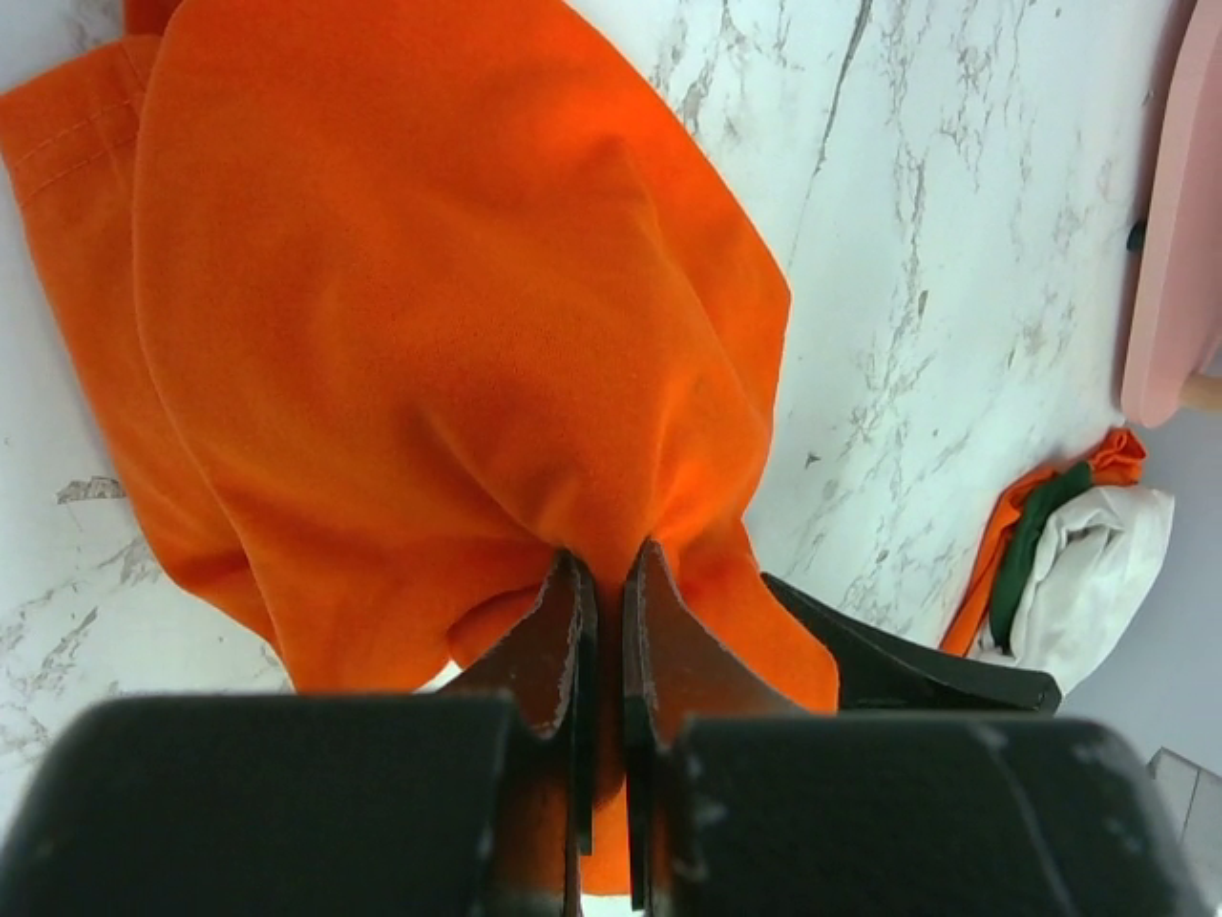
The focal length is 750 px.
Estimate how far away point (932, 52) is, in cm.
31.4
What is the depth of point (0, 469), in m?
0.171
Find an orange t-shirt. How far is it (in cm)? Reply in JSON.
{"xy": [440, 325], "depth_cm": 14.1}
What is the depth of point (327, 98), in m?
0.154
